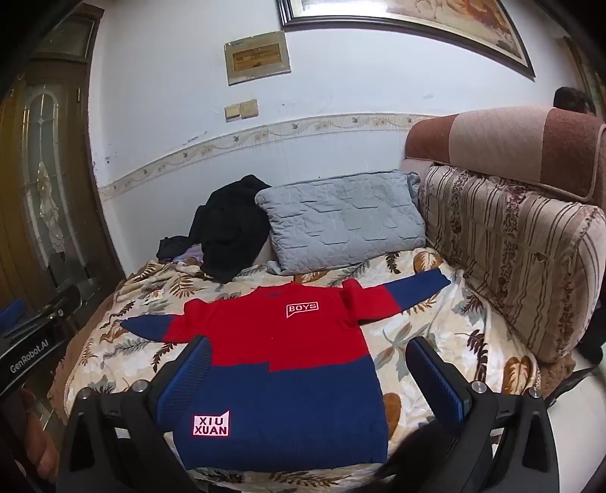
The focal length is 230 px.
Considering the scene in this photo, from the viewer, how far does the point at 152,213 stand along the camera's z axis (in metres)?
1.151

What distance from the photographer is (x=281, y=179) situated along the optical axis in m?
1.103

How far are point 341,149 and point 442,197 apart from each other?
586 mm

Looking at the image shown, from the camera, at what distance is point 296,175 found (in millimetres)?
1096

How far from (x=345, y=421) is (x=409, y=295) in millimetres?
392

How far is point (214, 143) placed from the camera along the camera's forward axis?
101.0 centimetres

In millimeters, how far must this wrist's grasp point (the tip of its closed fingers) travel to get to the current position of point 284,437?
295

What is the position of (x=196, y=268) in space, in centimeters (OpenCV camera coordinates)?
(-45.5, 0.7, 87.9)

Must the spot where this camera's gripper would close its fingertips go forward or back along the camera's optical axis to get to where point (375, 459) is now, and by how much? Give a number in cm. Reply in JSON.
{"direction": "forward", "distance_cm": 11.7}

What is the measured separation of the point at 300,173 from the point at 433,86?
94.0 centimetres

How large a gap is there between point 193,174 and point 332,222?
0.828 metres

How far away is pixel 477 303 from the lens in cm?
48.6

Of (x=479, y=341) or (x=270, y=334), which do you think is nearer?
(x=479, y=341)

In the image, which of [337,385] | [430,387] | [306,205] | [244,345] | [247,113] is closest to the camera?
[430,387]

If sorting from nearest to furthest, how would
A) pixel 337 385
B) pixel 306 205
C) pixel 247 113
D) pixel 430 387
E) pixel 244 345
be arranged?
pixel 430 387 → pixel 337 385 → pixel 244 345 → pixel 306 205 → pixel 247 113

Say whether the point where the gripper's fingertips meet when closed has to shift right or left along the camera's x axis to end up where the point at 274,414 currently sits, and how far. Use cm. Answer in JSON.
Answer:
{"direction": "left", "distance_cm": 5.7}

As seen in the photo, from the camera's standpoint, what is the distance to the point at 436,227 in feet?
2.449

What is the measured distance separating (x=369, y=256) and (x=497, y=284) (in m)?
0.437

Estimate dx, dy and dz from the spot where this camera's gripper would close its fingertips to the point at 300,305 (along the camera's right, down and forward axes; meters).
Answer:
(-0.019, 0.068, 0.498)

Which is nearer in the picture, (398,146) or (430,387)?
(430,387)

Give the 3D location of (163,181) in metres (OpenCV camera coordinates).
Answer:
(-0.819, -0.489, 1.074)

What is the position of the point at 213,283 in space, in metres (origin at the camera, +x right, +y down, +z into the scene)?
(-0.360, 0.063, 0.838)

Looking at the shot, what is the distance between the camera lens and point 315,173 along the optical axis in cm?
109.3

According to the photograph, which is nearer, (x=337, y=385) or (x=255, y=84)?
(x=337, y=385)

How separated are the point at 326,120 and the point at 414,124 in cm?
46.5

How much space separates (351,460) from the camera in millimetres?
252

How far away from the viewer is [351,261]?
775 millimetres
